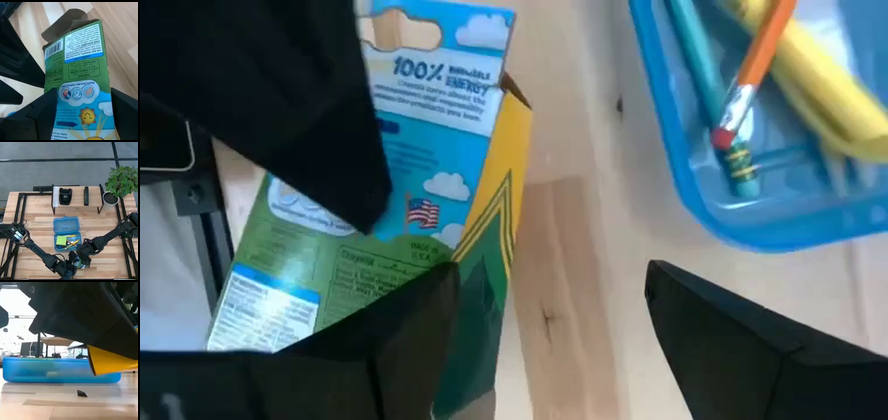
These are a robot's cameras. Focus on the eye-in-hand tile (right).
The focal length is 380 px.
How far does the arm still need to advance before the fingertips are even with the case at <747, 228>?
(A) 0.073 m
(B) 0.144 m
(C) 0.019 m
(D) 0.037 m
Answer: D
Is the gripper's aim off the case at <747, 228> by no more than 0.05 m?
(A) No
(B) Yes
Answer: A
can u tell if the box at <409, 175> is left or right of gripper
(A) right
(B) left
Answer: B
